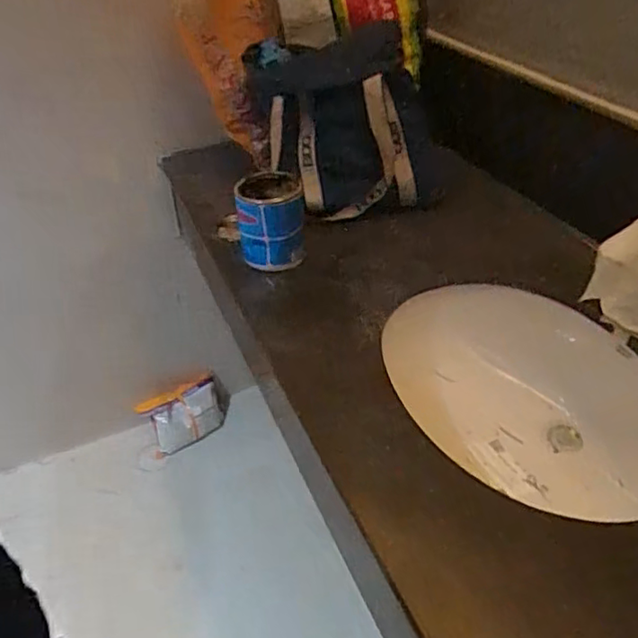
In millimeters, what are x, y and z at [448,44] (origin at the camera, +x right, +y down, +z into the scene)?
(236, -499, 1080)

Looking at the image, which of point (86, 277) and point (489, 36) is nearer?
point (489, 36)

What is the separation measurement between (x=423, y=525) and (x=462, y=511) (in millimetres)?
44

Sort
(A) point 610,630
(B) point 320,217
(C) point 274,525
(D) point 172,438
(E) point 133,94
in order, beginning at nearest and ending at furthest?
(A) point 610,630 → (B) point 320,217 → (E) point 133,94 → (C) point 274,525 → (D) point 172,438

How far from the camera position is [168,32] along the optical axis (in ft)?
3.261

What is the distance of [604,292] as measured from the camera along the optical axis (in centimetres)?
72.0

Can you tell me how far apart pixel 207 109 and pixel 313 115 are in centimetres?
24.4

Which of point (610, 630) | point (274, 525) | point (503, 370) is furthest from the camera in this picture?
point (274, 525)

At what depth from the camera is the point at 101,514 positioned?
1505 mm

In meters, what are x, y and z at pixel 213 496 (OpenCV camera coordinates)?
(-0.272, 0.458, 1.532)

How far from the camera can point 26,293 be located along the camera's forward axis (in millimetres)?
1533

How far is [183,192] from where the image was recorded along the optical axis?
1.293m

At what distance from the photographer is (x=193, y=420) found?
1626 millimetres

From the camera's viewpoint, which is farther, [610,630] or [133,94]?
[133,94]

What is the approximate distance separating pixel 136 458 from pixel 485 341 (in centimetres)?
105.6

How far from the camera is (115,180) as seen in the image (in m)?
1.370

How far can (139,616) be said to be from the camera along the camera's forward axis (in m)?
1.332

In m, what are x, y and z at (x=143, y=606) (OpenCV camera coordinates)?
(-0.399, 0.652, 1.349)

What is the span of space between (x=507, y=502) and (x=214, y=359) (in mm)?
1259

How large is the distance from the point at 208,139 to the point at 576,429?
85.1 centimetres

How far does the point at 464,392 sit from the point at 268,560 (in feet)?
2.480

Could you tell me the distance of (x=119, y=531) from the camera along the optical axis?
1480 millimetres

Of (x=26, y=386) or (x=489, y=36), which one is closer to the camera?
(x=489, y=36)
